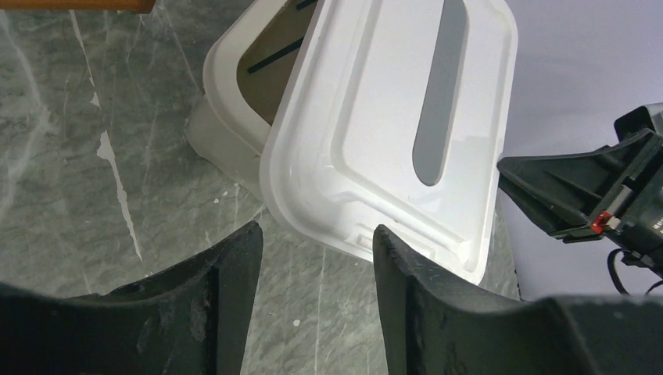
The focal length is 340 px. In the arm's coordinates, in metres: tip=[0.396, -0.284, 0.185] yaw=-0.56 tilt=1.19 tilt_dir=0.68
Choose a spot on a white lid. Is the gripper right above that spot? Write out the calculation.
White lid: pixel (349, 162)
Spot straight below the gripper: (294, 231)
Gap right in the picture ~ 0.033 m
Gap up in the picture ~ 0.040 m
Picture right, in the arm's axes = (cos(yaw), sin(yaw)) = (cos(-0.56), sin(-0.56)) = (0.847, -0.531)
Picture up, in the arm's axes = (-sin(yaw), cos(yaw)) = (0.531, 0.847)
Move = gap right * picture right + gap up * picture up = 0.033 * (0.847, -0.531) + 0.040 * (0.531, 0.847) = (0.049, 0.016) m
Goal = tip + move = (0.396, -0.284) + (0.049, 0.016) = (0.445, -0.268) m
Length of the move = sqrt(0.049**2 + 0.016**2) = 0.052 m
Lined up (within 0.02 m)? 0.052 >= 0.02, so no
